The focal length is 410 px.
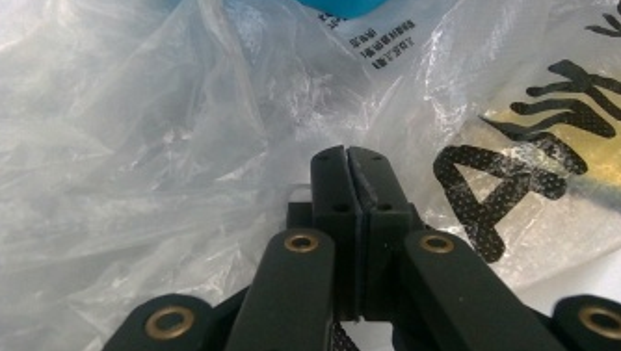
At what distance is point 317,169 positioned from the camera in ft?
0.321

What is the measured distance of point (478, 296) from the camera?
2.38 inches

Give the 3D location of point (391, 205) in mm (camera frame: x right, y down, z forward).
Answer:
(17, 6, 83)

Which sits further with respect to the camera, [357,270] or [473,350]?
[357,270]

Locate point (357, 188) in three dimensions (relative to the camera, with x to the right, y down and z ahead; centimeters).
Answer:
(1.1, 0.3, 9.1)

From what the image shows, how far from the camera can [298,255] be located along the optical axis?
71 millimetres

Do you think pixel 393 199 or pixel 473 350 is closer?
pixel 473 350

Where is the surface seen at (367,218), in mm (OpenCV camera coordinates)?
(12, 9, 81)

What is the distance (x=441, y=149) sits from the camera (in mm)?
135

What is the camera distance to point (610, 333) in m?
0.055

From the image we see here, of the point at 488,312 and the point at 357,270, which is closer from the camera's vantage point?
the point at 488,312

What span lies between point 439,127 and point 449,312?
93mm

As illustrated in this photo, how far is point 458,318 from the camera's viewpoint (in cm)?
5.6

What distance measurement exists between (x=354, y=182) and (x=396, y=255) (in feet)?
0.070

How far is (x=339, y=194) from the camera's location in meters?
0.088

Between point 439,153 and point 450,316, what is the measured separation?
0.085 meters

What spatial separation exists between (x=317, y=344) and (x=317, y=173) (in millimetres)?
49

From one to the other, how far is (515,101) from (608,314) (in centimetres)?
11.2

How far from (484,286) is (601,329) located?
0.054ft

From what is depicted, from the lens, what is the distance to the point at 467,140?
137mm

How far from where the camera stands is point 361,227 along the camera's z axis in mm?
82
